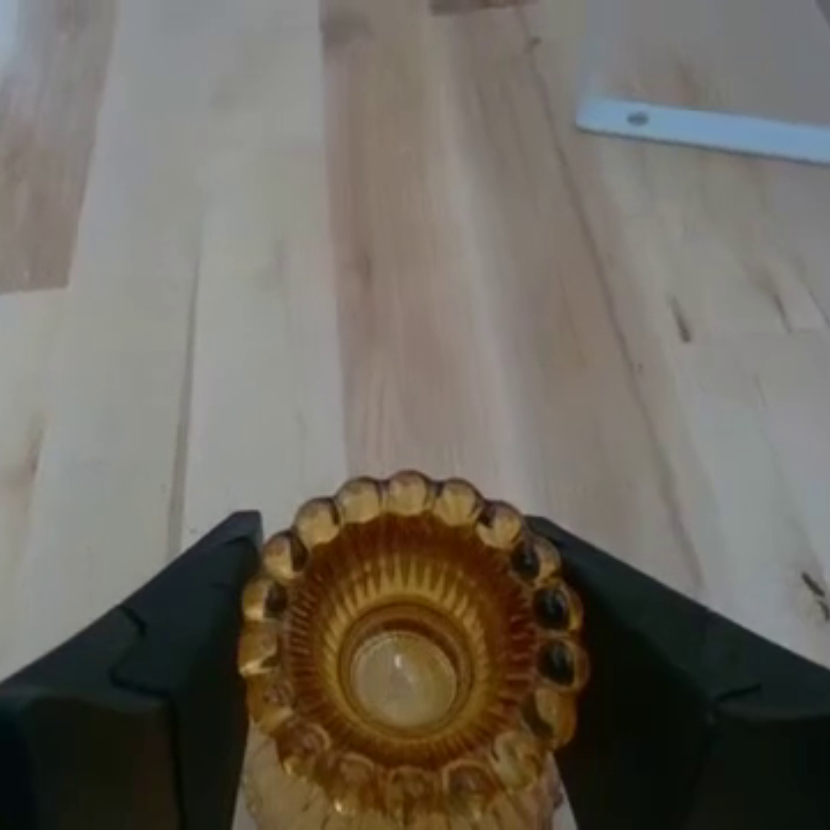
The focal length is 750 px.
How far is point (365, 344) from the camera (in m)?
0.218
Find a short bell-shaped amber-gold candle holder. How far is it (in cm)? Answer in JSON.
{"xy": [413, 658], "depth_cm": 8.5}
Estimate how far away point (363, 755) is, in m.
0.080
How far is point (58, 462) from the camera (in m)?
0.212
